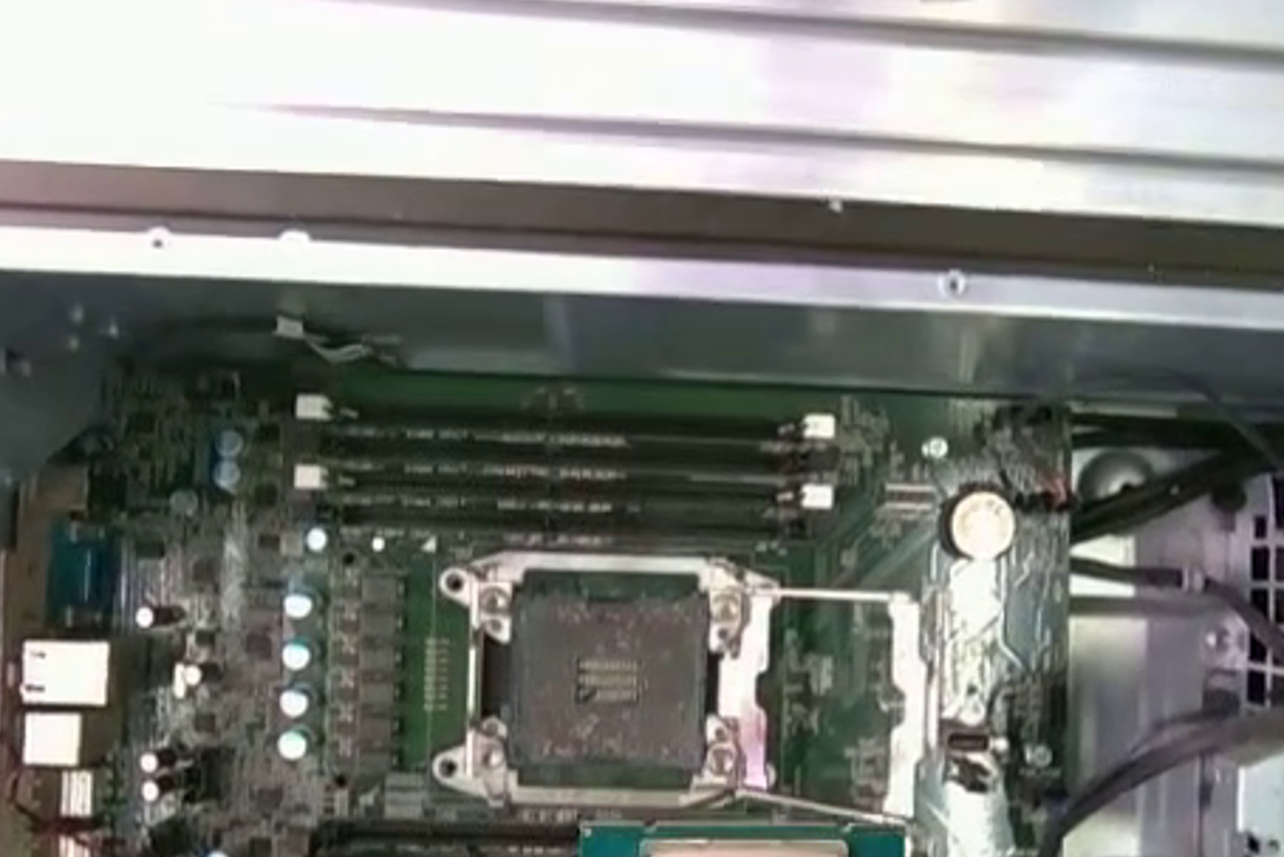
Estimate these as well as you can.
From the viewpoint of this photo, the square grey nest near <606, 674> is 34.0cm away.
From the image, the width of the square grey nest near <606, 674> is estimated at 6.0cm.
